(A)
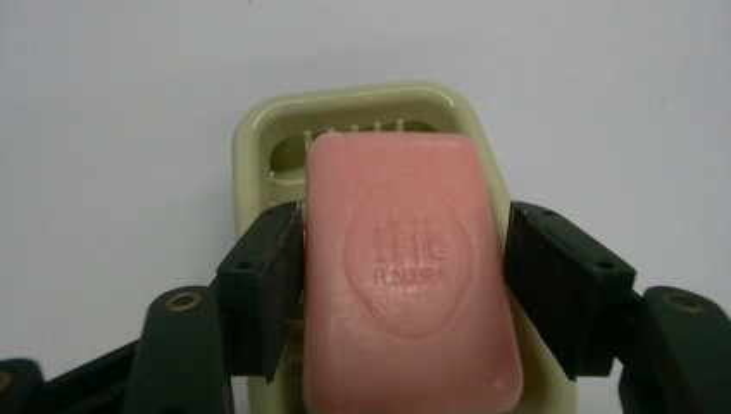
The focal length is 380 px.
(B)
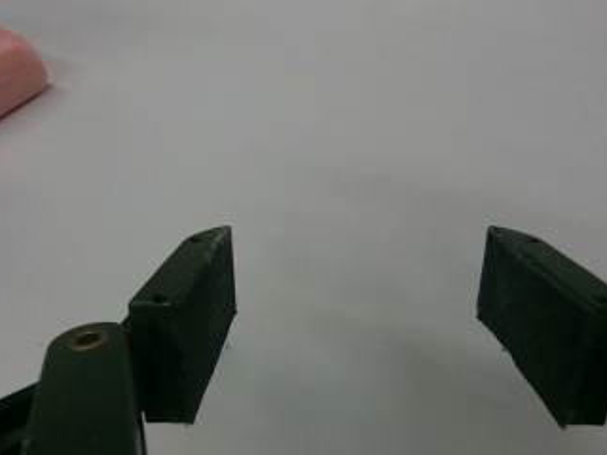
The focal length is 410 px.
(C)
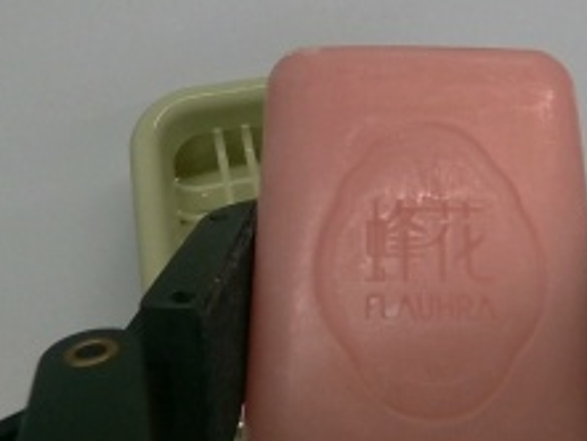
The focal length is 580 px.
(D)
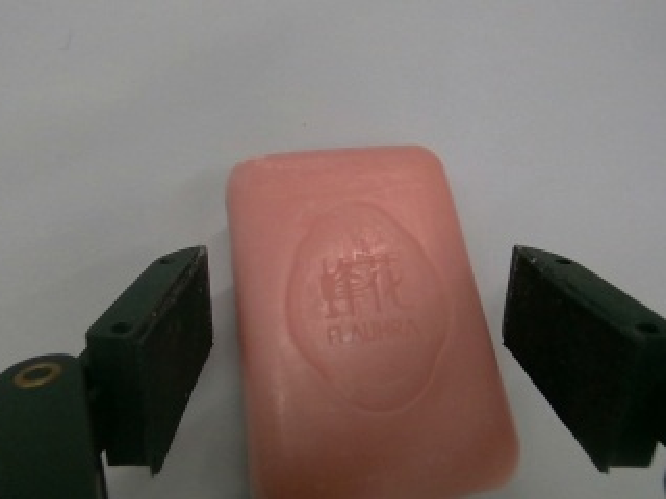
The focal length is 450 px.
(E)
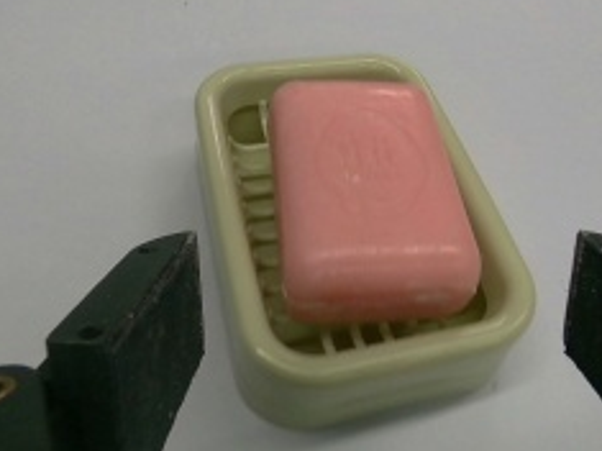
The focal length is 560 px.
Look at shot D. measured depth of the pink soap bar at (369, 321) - 9.0 cm
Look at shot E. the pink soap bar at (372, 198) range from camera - 15.1 cm
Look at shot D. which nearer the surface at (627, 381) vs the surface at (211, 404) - the surface at (627, 381)
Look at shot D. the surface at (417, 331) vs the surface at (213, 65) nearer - the surface at (417, 331)
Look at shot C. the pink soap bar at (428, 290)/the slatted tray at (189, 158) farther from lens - the slatted tray
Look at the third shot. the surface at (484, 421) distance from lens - 6.7 cm
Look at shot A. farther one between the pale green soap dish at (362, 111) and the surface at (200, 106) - the surface at (200, 106)
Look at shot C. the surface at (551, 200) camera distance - 7.2 cm
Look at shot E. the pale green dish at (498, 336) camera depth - 14.4 cm
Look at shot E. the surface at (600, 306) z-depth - 8.9 cm
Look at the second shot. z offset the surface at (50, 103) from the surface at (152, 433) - 10.0 cm
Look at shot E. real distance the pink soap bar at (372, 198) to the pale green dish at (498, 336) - 5.0 cm
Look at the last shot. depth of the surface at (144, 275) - 8.5 cm
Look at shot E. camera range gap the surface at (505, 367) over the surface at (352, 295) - 2.9 cm
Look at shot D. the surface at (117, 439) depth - 6.5 cm
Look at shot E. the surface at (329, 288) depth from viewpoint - 14.2 cm
